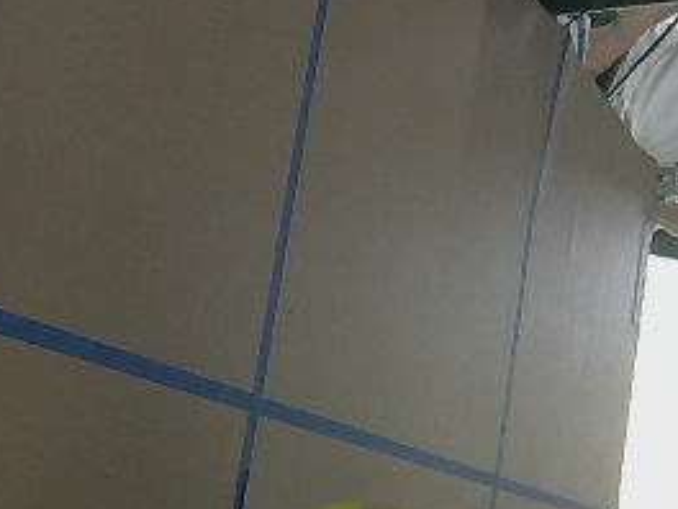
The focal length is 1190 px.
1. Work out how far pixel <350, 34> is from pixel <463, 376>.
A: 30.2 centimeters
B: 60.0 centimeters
A
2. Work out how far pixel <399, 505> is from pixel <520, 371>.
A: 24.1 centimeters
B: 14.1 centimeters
A
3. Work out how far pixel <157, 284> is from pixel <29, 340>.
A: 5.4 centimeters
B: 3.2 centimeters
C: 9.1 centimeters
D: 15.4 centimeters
C
